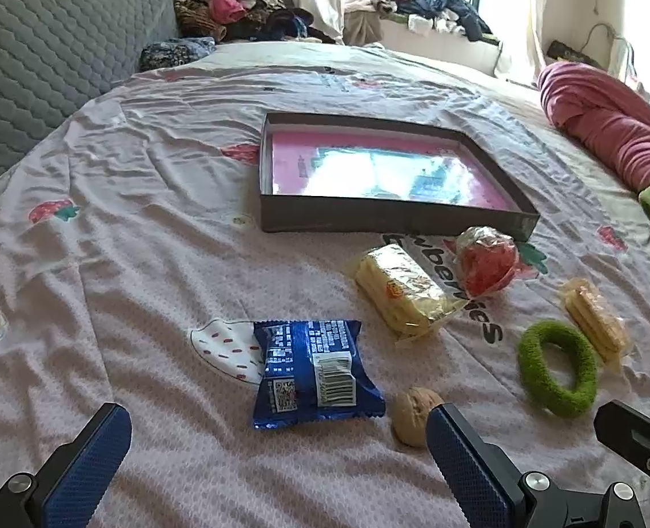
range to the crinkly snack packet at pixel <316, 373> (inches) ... 7.2
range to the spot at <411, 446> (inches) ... 6.8
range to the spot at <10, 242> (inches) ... 10.1
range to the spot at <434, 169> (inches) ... 17.4
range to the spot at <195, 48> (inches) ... 41.0
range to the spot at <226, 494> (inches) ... 5.4
